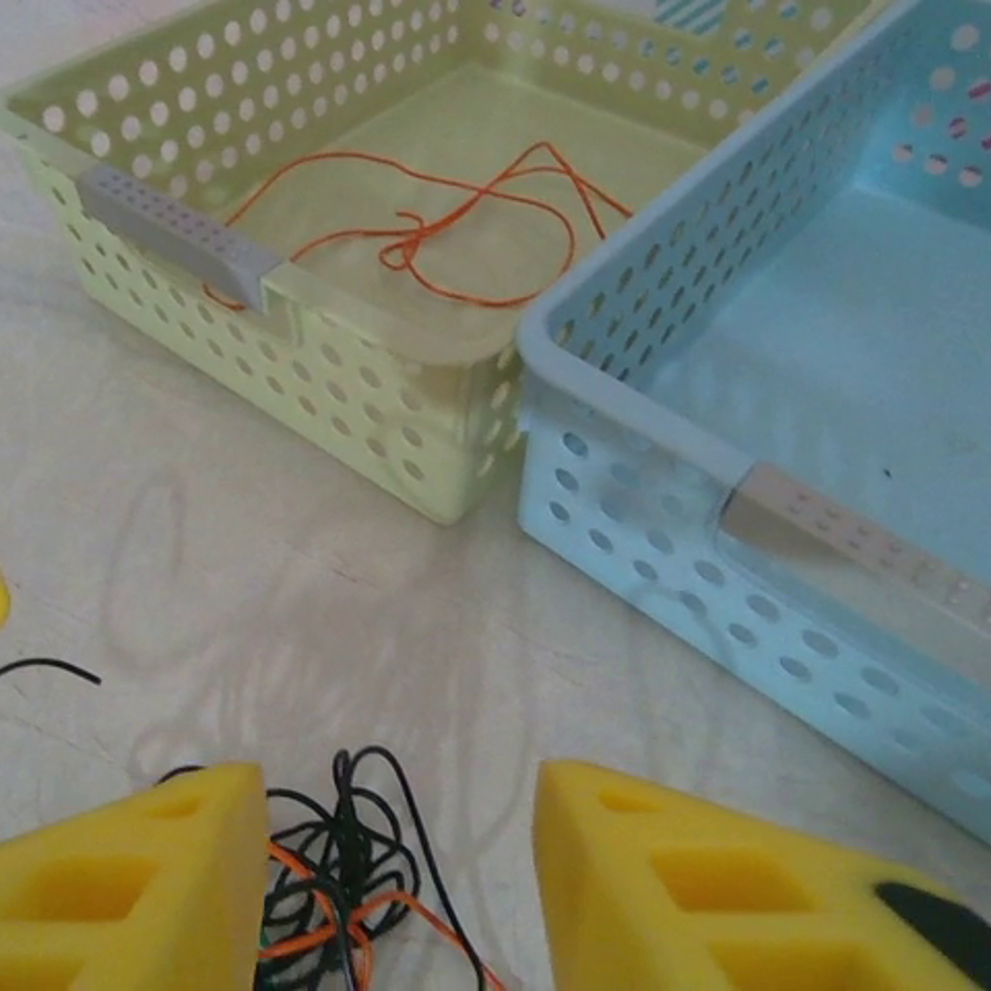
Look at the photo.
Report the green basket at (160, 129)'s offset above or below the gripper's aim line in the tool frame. Move 0.062 metres up.
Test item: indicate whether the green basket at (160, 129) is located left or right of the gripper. For the green basket at (160, 129), it's left.
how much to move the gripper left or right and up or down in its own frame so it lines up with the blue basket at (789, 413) It's 0.141 metres right and 0.028 metres down in the gripper's frame.
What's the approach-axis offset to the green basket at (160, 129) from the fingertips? 0.290 metres or so.
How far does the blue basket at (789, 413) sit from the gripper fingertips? Estimated at 0.250 metres.
